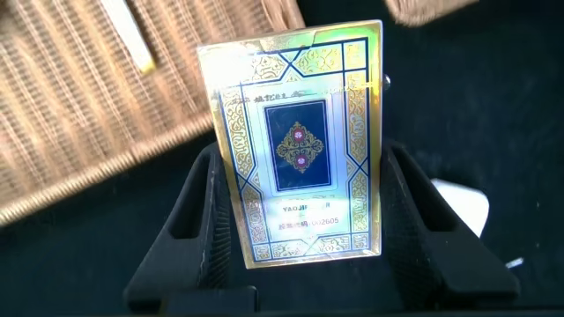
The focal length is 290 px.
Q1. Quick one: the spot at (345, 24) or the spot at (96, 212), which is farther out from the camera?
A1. the spot at (96, 212)

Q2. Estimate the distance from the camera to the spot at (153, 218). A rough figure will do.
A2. 26 centimeters

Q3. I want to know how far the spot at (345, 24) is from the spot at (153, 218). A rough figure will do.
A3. 24 centimeters

